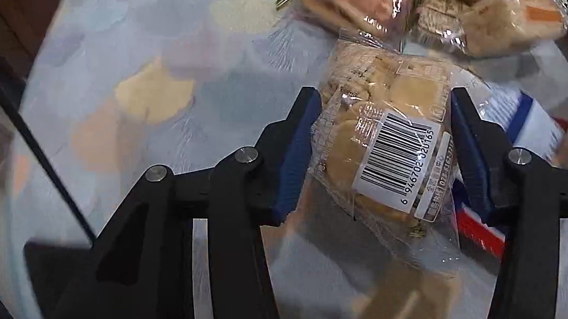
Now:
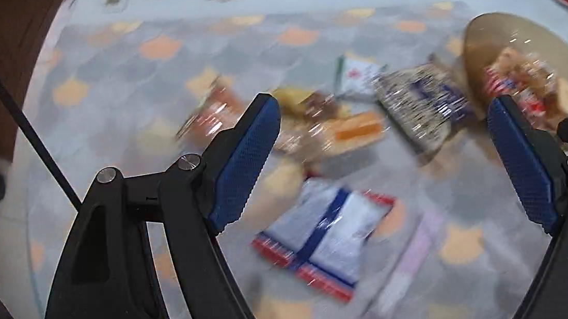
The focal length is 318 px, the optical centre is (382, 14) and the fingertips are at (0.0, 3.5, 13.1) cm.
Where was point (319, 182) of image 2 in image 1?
[488, 84]
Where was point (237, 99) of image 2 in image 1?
out of view
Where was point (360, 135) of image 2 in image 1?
[544, 20]
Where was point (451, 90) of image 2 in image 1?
out of view
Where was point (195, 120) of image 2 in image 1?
out of view
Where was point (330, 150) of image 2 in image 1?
[521, 30]
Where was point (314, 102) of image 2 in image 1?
out of view
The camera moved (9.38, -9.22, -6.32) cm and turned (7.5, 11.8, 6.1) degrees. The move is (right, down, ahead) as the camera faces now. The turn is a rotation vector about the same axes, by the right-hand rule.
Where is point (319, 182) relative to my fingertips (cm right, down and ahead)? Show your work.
Same point in image 1: (488, 84)
Lens distortion: too large to triangulate
Depth by eye ~ 26.5 cm
Right of the camera ~ -5.9 cm
Down from the camera ~ 15.9 cm
From the fingertips = (right, down, depth) - fingertips = (-5.9, 15.9, 26.5) - (0.0, 3.5, 13.1) = (-5.9, 12.4, 13.4) cm
Between the fingers? no
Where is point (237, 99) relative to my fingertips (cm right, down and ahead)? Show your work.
Same point in image 1: out of view, so can't triangulate
Depth by eye ~ 29.0 cm
Right of the camera ~ -14.7 cm
Down from the camera ~ 8.7 cm
From the fingertips = (right, down, depth) - fingertips = (-14.7, 8.7, 29.0) - (0.0, 3.5, 13.1) = (-14.7, 5.2, 15.9) cm
Between the fingers? no
